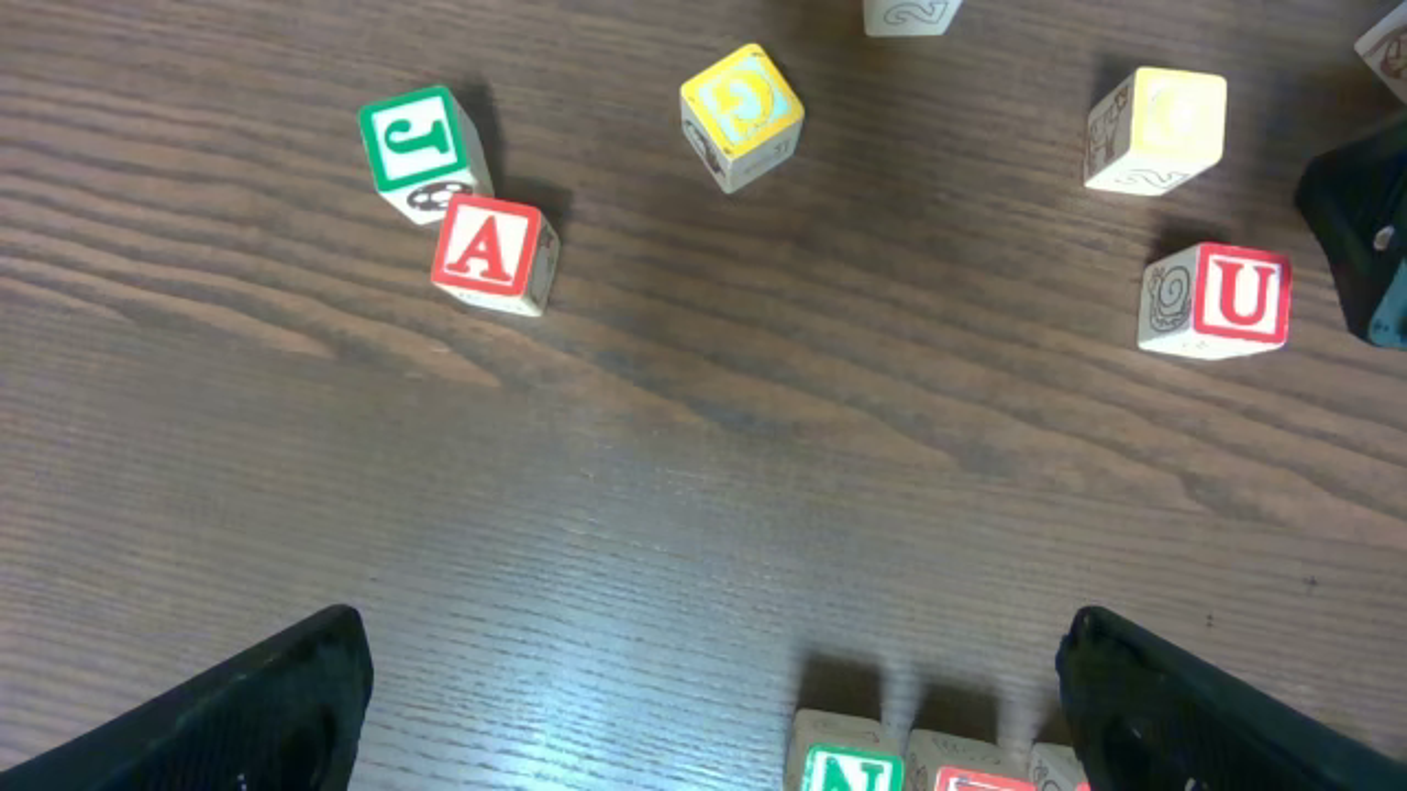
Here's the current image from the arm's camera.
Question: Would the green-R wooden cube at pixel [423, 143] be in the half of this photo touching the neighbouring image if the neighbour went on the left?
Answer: yes

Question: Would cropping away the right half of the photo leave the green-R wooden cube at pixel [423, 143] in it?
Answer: yes

